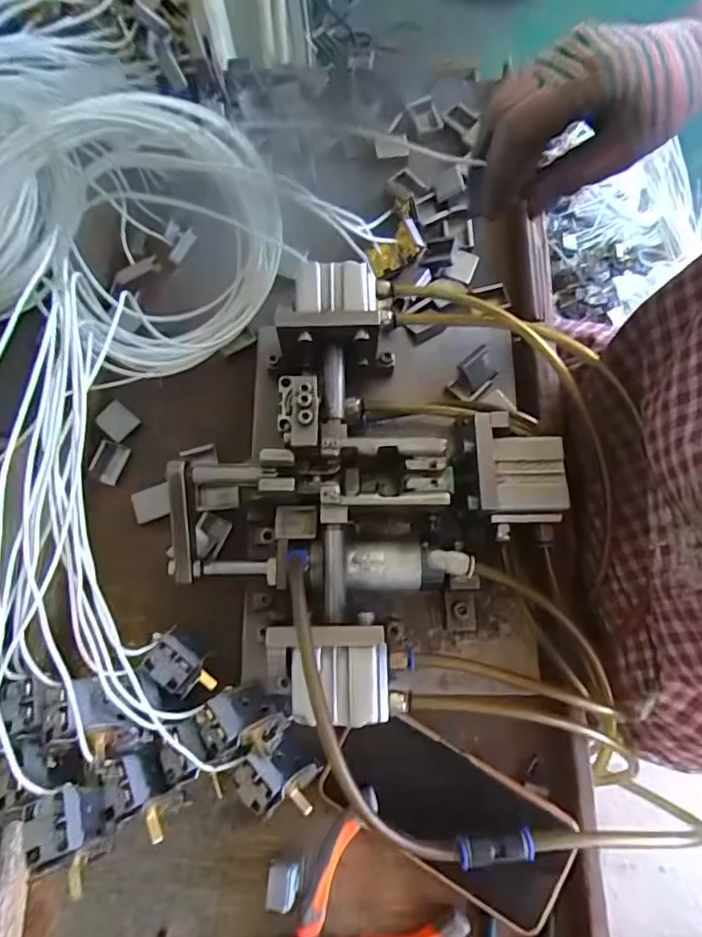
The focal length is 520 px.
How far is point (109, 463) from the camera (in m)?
0.426
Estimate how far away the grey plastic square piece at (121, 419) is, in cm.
43.4
